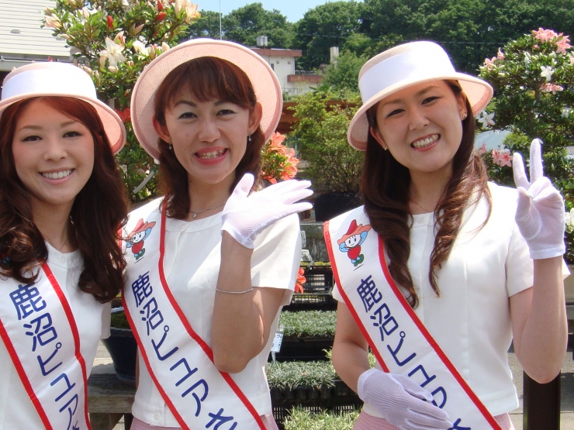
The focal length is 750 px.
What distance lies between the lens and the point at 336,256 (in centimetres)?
182

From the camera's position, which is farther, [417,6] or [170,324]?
[417,6]

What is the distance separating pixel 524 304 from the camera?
1640 mm

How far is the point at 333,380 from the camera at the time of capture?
4473mm

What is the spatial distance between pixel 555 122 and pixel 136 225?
16.0 ft

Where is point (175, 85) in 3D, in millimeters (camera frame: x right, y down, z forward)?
(-269, -311, 1823)

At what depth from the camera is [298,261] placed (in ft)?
5.64

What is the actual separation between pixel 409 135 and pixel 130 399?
41.7 inches

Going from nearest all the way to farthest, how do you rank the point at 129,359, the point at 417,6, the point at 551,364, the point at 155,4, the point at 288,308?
the point at 551,364 → the point at 129,359 → the point at 155,4 → the point at 288,308 → the point at 417,6

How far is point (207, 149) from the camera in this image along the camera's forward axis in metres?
1.78

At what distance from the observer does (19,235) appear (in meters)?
1.66

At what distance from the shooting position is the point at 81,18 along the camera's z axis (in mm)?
3419

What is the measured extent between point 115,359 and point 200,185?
0.74 meters

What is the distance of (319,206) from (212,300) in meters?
12.7

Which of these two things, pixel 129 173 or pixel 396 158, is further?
pixel 129 173

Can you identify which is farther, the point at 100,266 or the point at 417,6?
the point at 417,6

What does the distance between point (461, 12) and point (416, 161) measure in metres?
75.2

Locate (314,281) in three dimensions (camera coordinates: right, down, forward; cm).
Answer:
(23, 57, 643)

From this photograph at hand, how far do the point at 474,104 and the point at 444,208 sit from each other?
361 millimetres

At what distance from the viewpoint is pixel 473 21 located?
238 feet

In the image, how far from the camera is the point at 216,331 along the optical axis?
1.59 meters

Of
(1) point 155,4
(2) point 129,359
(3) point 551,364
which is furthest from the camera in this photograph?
(1) point 155,4

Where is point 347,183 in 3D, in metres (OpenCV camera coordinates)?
(1.18, -0.61, 15.03)
